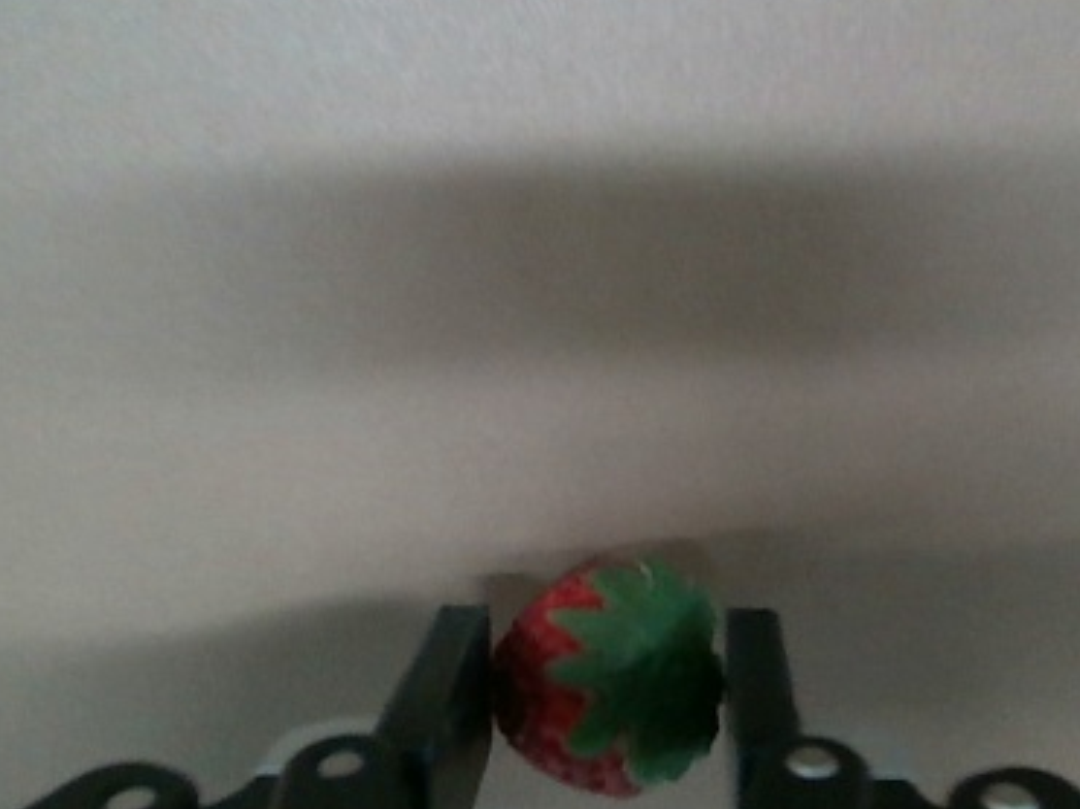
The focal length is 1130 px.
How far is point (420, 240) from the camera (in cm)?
15.6
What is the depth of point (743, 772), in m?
0.121
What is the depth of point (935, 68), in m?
0.156
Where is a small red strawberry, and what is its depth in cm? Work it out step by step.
Location: (609, 673)
Endpoints: (606, 563), (606, 792)
Span in pixels = 792 - 563 = 229 px
Physical span ≈ 2.9 cm
Distance = focal length · physical span / span in pixels = 1130 · 2.9 / 229 = 14.3 cm
